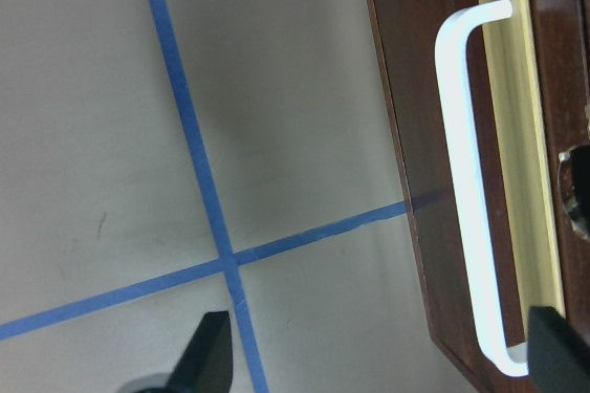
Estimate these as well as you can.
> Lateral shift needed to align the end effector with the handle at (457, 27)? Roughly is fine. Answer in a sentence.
To be in line with the handle at (457, 27), the fingertips should slide 34 millimetres right.
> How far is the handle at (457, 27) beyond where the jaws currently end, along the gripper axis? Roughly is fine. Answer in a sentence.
Ignoring sideways offset, the handle at (457, 27) is ahead of the fingertips along the gripper's axis by 43 millimetres.
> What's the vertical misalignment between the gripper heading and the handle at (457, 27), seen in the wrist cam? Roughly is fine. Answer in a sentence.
In the wrist view, the vertical jog that puts the tool tip in line with the handle at (457, 27) is 100 millimetres up.
